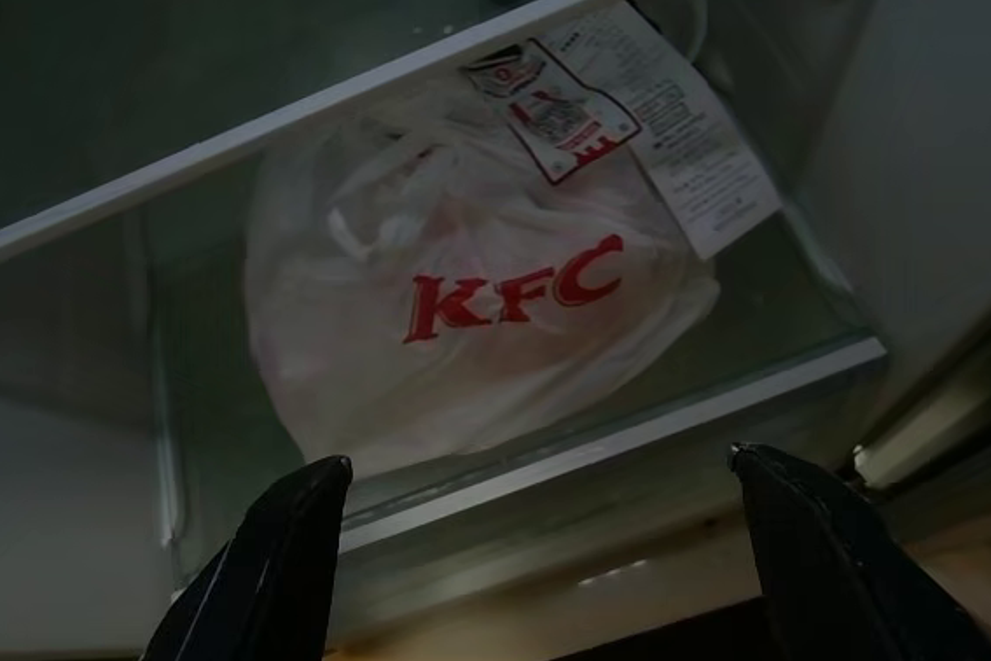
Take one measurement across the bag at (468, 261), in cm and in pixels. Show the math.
Physical size ≈ 21.9 cm
Endpoints: (253, 349), (651, 188)
Size in the image = √((651 − 253)² + (349 − 188)²) = 429 px
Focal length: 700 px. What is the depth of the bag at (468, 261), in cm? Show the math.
Distance from the camera = focal length × physical size ÷ size in the image = 700 × 21.9 ÷ 429 = 35.7 cm
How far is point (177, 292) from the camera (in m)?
0.503
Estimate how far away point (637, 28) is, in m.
0.362
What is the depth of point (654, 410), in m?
0.386
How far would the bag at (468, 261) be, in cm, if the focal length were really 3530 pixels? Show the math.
Distance from the camera = focal length × physical size ÷ size in the image = 3530 × 21.9 ÷ 429 = 180.2 cm
